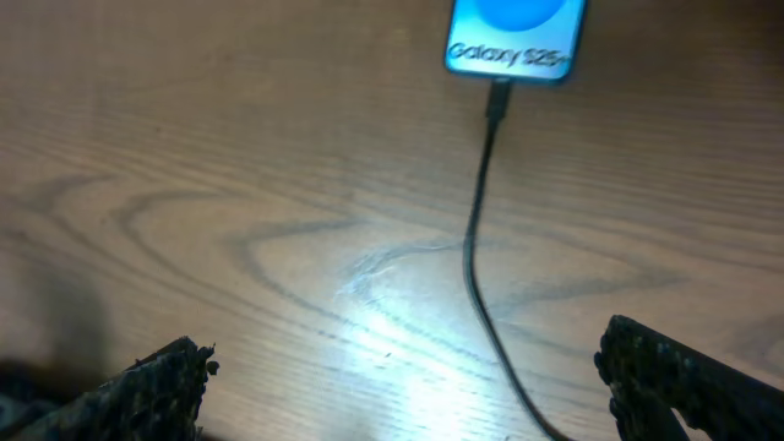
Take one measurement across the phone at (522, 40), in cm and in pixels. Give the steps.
Physical size ~ 7.3 cm
Endpoints: (448, 40), (577, 40)
Apparent size = 577 - 448 = 129 px
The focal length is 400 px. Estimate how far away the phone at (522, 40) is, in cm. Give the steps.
Depth = focal length * physical size / apparent size = 400 * 7.3 / 129 = 22.6 cm
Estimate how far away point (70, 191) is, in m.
0.34
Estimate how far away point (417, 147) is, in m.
0.26
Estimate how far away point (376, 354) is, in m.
0.28
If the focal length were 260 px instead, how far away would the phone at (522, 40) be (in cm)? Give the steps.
Depth = focal length * physical size / apparent size = 260 * 7.3 / 129 = 14.7 cm
